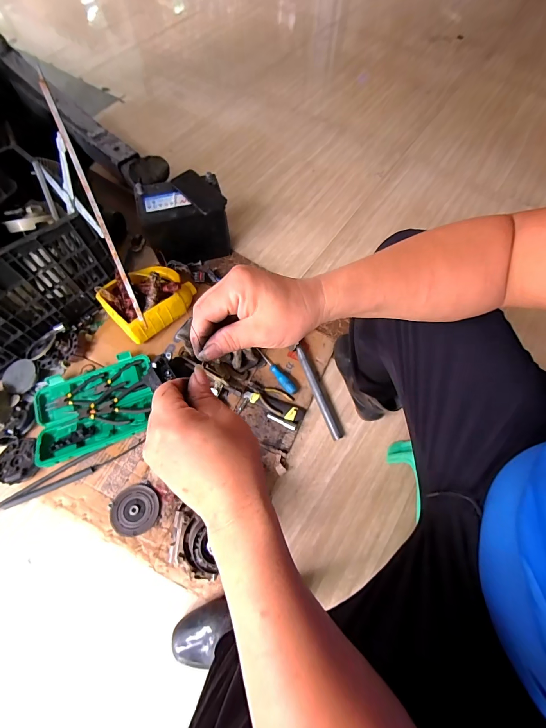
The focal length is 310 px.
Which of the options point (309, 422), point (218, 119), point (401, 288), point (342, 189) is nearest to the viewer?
point (401, 288)

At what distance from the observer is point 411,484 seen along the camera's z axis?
0.742m

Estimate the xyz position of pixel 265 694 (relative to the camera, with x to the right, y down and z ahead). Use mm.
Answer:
(-5, 196, 182)

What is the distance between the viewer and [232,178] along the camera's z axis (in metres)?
1.160

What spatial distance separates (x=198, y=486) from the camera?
215 mm

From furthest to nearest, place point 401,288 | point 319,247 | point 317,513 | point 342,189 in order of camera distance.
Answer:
point 342,189 → point 319,247 → point 317,513 → point 401,288

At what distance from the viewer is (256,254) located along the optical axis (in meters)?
1.028

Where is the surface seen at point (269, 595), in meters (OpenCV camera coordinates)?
(-0.002, 0.144, 0.191)

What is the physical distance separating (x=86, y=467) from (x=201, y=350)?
0.666 metres

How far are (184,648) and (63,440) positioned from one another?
0.521 meters

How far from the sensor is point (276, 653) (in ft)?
0.601

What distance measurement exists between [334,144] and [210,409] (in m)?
1.460

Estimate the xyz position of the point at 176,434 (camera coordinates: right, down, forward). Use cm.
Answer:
(-6.6, 4.9, 21.1)

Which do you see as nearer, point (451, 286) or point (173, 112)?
point (451, 286)

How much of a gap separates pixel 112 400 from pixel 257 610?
28.06 inches

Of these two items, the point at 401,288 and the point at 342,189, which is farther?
the point at 342,189

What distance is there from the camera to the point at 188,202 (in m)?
0.821

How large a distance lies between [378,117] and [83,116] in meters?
1.210

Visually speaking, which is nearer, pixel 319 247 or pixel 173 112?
pixel 319 247

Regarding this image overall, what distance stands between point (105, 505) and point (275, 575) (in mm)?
680

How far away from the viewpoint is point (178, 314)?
86.5 centimetres

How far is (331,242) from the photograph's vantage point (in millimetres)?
1055

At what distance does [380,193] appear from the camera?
3.830ft
